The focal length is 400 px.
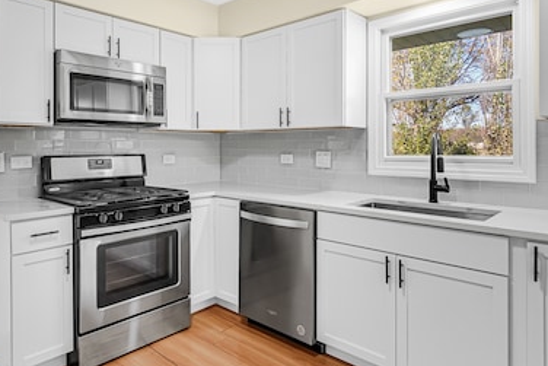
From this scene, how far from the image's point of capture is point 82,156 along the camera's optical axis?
2871 mm

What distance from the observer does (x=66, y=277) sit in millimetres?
2256

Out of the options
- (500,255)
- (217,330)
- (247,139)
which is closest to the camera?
(500,255)

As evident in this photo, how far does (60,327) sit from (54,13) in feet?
6.35

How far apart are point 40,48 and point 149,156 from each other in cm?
126

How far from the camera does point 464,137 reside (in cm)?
271

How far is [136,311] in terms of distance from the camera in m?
2.55

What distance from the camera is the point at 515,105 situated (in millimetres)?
2466

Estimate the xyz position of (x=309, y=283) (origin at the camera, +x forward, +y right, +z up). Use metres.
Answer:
(2.59, 0.21, -0.62)

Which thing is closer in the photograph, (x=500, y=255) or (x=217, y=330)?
(x=500, y=255)

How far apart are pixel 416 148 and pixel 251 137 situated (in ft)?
4.83

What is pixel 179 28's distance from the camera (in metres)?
3.20

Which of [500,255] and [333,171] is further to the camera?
[333,171]

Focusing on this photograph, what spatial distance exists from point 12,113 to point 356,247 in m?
2.19

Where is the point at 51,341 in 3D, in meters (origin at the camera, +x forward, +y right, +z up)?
(2.23, -1.28, -0.90)

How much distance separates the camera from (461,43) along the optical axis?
2698 mm

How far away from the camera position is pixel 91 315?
91.5 inches

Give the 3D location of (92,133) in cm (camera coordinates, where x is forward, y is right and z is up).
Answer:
(297, -141, 39)

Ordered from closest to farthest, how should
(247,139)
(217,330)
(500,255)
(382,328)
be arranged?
1. (500,255)
2. (382,328)
3. (217,330)
4. (247,139)

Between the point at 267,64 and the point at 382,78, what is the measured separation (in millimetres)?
882

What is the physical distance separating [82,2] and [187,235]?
1.75 meters

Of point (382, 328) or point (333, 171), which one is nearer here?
point (382, 328)

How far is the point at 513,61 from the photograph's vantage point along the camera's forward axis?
2.49m
